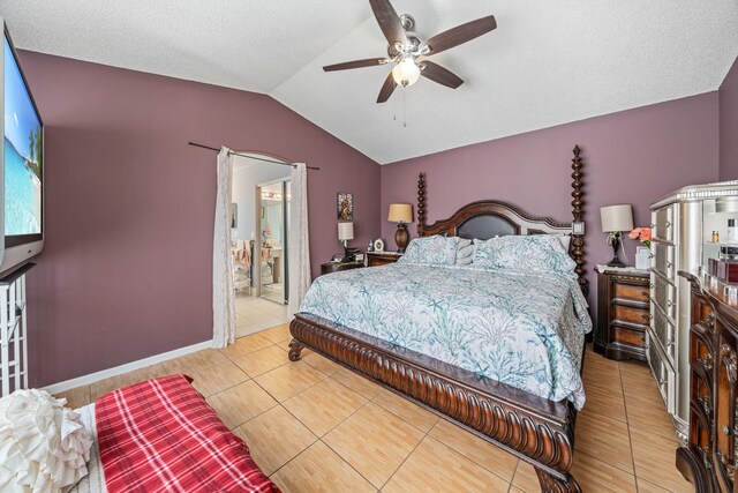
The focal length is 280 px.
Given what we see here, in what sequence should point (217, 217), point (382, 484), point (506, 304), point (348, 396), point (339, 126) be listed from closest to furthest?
point (382, 484) → point (506, 304) → point (348, 396) → point (217, 217) → point (339, 126)

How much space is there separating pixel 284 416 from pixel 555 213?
3.54 m

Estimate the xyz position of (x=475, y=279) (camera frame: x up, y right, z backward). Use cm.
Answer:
(-29, 94, -250)

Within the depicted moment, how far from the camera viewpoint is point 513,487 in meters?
1.42

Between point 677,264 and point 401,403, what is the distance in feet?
6.16

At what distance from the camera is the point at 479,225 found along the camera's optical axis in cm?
393

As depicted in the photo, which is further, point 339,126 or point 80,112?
point 339,126

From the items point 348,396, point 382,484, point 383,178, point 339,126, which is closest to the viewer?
point 382,484

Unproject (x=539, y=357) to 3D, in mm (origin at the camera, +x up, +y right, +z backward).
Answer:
(-566, 869, -1453)

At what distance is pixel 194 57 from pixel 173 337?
269 centimetres

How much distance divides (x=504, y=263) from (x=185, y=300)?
3.41m

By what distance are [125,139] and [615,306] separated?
186 inches

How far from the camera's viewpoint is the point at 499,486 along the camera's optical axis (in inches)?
56.1

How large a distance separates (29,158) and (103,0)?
1.17 metres

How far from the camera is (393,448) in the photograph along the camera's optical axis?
1.68 m

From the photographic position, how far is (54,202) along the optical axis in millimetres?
2258

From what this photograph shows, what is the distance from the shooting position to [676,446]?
1638 millimetres

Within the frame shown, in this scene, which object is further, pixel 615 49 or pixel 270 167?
pixel 270 167

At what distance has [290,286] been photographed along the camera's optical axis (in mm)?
3902

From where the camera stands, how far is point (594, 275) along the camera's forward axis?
319 cm

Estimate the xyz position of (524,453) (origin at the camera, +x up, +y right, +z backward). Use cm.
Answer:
(-101, 76, -140)

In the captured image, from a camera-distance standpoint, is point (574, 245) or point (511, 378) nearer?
point (511, 378)

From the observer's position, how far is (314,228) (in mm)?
4191
